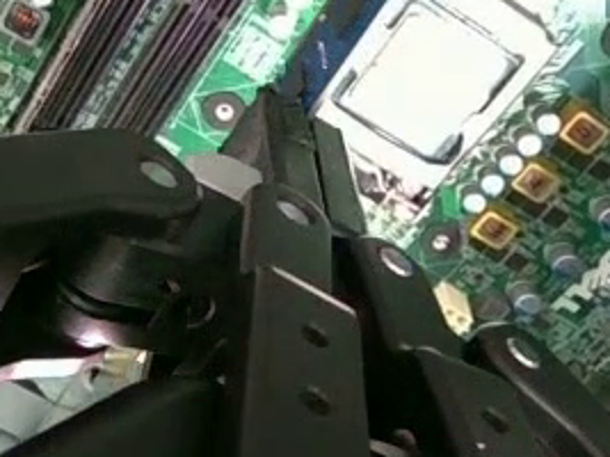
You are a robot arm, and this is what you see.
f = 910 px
Q1. Distance of the point at <581, 298> from the lens?
A1. 11.2 inches

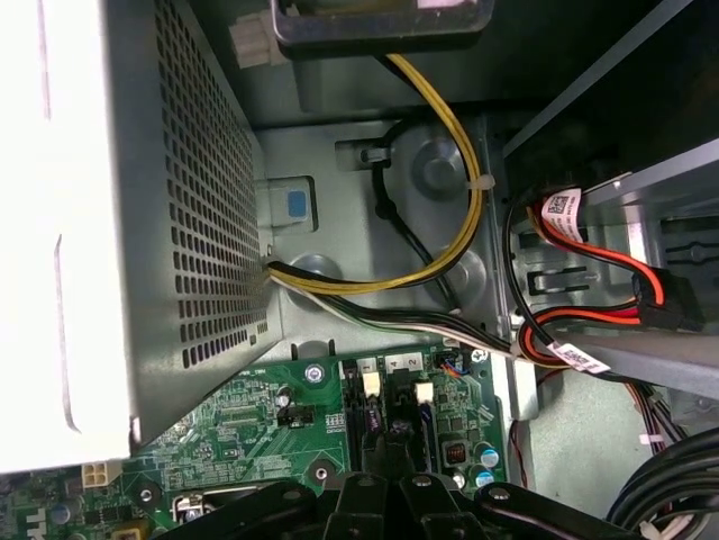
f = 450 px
Q2. Distance of the point at <326, 518> from the lens?
A2. 3.8 inches

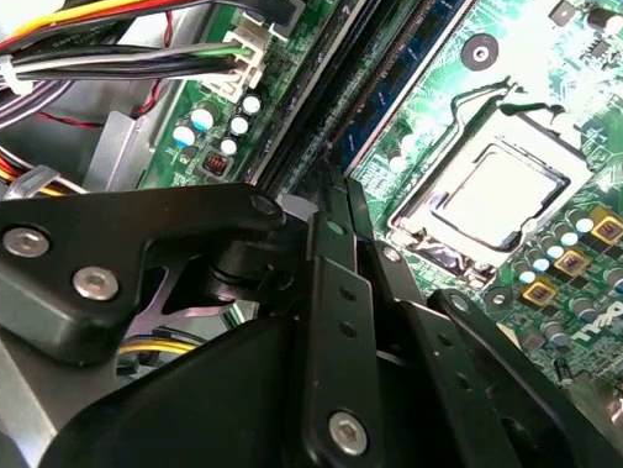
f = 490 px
Q3. Distance of the point at <20, 167> from the lens?
A3. 6.7 inches

